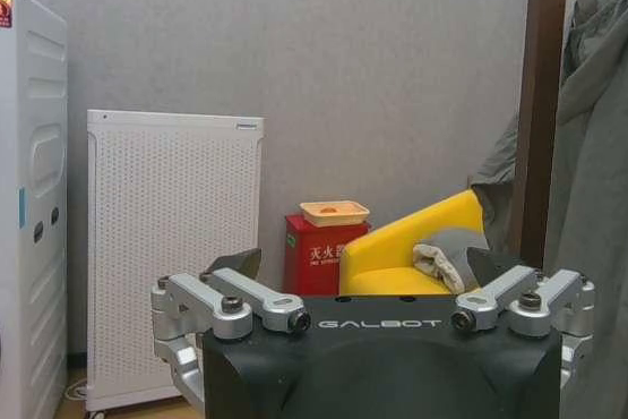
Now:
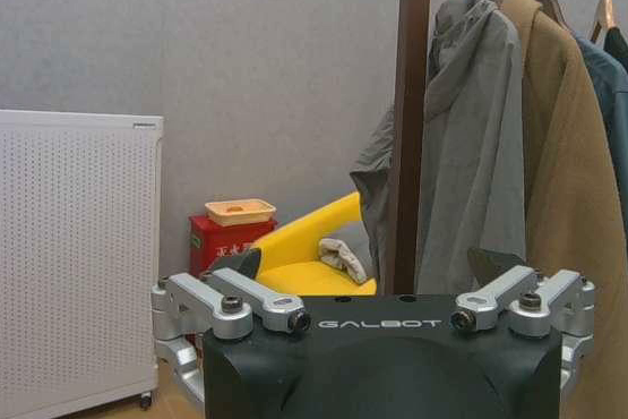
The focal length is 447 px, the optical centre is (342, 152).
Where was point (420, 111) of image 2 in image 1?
[552, 114]
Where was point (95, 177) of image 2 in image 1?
[202, 175]
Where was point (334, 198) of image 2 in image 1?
[431, 202]
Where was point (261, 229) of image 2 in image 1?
[356, 231]
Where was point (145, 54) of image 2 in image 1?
[247, 58]
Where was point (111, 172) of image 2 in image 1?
[216, 171]
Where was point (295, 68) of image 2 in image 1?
[391, 68]
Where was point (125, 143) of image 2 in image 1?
[228, 143]
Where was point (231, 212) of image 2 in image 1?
[325, 213]
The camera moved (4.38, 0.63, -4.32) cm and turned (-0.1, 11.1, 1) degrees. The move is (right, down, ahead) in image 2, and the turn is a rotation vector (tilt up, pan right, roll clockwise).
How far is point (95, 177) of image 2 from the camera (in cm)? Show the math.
Match in image 1: (202, 175)
Lens distortion: small
With the camera's turn undone = (202, 175) rotated by (0.1, -11.1, -1) degrees = (100, 180)
Disparity in x = 100 - 95 = 5 px, too small to triangulate
Depth by eye ~ 146.8 cm
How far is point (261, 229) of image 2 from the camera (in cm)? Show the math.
Match in image 1: (356, 231)
Lens distortion: small
With the camera's turn undone = (356, 231) rotated by (0.1, -11.1, -1) degrees = (270, 232)
Disparity in x = 270 - 261 = 9 px, too small to triangulate
Depth by eye ~ 203.1 cm
